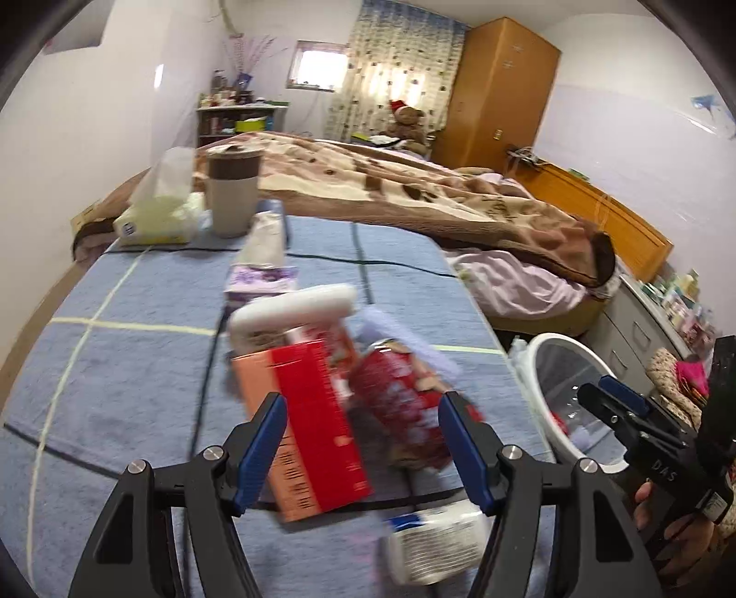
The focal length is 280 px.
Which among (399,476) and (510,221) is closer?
(399,476)

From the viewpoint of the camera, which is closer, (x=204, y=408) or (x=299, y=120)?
(x=204, y=408)

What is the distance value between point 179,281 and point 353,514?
1.004 ft

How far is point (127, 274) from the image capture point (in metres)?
0.270

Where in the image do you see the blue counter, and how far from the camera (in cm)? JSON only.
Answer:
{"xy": [138, 382], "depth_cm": 18.3}

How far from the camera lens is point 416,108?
200.9cm

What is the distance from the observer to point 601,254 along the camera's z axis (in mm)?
709

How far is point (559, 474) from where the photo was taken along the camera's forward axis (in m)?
0.062

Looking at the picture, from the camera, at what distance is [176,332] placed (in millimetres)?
232

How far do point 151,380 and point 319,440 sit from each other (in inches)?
6.35

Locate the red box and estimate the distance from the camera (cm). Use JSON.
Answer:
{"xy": [318, 428], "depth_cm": 16.2}

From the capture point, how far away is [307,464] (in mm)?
153

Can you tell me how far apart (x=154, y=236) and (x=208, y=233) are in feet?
0.291

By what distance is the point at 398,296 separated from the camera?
0.351 meters

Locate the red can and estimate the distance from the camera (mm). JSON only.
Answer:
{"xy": [400, 400], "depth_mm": 157}

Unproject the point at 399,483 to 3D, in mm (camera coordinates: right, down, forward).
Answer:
(25, 119, 184)

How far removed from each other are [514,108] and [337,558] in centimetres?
244.3

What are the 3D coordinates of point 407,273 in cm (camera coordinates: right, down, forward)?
(6.0, -7.0, 39.6)

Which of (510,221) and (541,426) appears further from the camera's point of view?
(510,221)

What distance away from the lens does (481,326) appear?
346 mm
